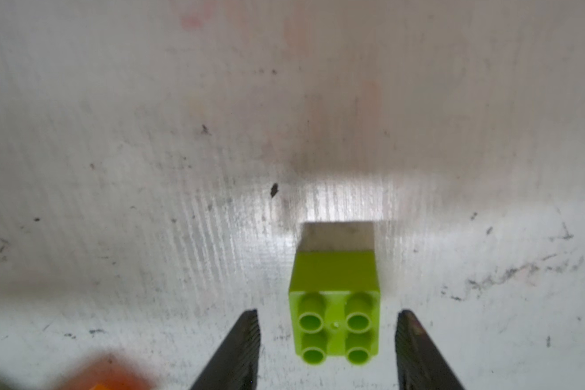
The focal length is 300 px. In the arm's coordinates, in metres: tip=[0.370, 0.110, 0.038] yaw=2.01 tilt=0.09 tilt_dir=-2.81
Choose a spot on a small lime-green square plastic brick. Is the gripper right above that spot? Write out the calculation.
Small lime-green square plastic brick: at (335, 295)
Going straight down, the gripper lands at: (323, 313)
Error right in the picture ≈ 0.005 m
Error up in the picture ≈ 0.005 m
Picture right, in the arm's axes = (cos(yaw), sin(yaw)) = (cos(2.01), sin(2.01)) = (-0.425, 0.905)
Picture up, in the arm's axes = (-sin(yaw), cos(yaw)) = (-0.905, -0.425)
Move = error right × picture right + error up × picture up = 0.005 × (-0.425, 0.905) + 0.005 × (-0.905, -0.425) = (-0.007, 0.002) m
Target = tip + move = (0.370, 0.110) + (-0.007, 0.002) = (0.363, 0.112) m
Distance to move = √((-0.007)² + 0.002²) = 0.007 m
Lined up (within 0.02 m)? 0.007 < 0.02, so yes
